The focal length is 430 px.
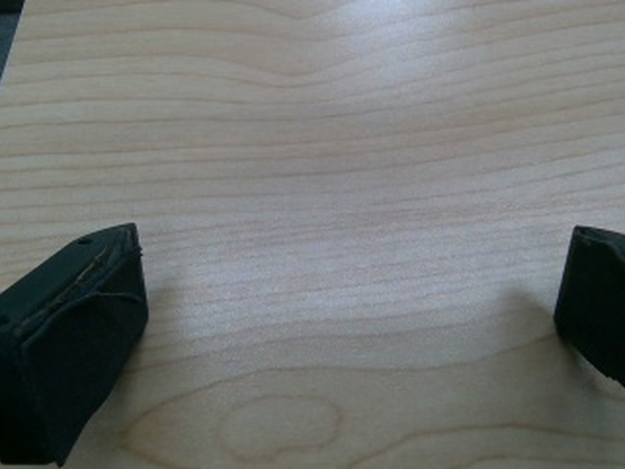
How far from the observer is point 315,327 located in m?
0.096

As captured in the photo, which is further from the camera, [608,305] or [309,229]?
[309,229]

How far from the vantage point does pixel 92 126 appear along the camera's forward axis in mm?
119

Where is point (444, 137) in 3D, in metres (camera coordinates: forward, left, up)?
(0.118, -0.036, 0.027)

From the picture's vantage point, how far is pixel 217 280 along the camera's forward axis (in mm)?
101

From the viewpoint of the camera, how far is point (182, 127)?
119mm

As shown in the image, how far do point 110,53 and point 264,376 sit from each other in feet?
0.357

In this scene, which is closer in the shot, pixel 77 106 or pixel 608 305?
pixel 608 305

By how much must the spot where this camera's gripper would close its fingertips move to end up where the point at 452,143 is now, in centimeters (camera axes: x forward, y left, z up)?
(0.5, -3.0, 2.7)

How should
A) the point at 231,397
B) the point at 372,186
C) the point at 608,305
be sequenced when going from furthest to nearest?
the point at 372,186 → the point at 231,397 → the point at 608,305

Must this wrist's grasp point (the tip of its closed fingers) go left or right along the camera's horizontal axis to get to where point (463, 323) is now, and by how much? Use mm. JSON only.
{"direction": "right", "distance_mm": 26}

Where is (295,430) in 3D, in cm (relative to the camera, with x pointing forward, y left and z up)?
(8.7, 0.3, -4.1)

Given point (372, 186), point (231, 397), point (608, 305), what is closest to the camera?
point (608, 305)

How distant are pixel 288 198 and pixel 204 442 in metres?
0.059

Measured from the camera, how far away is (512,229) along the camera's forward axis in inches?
4.19

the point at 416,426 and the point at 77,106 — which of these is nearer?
the point at 416,426

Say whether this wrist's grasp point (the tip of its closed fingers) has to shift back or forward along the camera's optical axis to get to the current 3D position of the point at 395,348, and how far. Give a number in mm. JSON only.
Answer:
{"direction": "back", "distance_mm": 17}

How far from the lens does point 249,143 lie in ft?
0.383

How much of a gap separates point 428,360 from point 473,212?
0.040 meters

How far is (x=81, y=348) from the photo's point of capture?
66 mm

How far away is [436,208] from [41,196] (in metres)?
0.103

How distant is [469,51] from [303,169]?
6.6 cm

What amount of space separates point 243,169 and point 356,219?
33mm

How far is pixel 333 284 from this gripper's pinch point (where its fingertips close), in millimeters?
15

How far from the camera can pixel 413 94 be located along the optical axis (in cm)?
12.4

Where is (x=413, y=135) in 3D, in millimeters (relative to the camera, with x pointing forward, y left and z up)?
(118, -28, 27)

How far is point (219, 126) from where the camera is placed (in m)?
0.119
